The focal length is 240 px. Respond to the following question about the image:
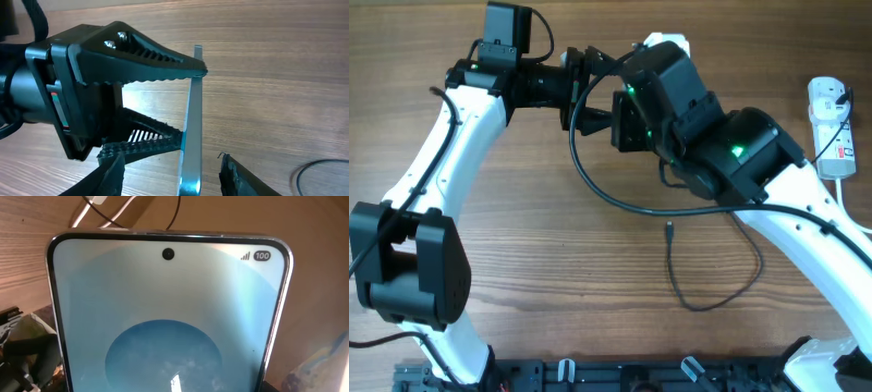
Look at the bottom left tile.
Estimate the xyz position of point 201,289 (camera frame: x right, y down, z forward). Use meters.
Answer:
(0.008, -0.001, 0.074)

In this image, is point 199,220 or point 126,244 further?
point 199,220

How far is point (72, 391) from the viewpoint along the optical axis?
0.277ft

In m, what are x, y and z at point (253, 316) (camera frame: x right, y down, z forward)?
(0.025, 0.007, 0.077)

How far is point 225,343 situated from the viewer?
3.15 inches

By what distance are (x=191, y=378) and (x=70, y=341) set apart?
1.69 inches

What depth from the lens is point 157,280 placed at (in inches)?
2.84

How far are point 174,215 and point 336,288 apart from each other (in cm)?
57.7

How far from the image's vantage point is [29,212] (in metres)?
0.36

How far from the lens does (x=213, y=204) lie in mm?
798

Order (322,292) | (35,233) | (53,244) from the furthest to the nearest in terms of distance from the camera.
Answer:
(322,292) > (35,233) > (53,244)

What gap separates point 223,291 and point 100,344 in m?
0.04

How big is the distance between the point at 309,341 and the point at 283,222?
0.42 meters

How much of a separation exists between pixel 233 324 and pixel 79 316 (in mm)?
49

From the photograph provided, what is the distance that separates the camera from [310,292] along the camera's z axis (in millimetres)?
817

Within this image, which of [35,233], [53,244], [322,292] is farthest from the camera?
[322,292]

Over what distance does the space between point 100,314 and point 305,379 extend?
327.1 centimetres

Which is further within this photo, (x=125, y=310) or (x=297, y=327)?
(x=297, y=327)

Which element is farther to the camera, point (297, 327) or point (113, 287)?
point (297, 327)

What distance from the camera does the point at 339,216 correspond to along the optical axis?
753mm

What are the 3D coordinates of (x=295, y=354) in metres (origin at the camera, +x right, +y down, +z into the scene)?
(0.433, 0.217, 0.878)

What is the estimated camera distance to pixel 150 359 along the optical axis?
8.1cm

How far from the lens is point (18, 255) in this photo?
41.1 cm
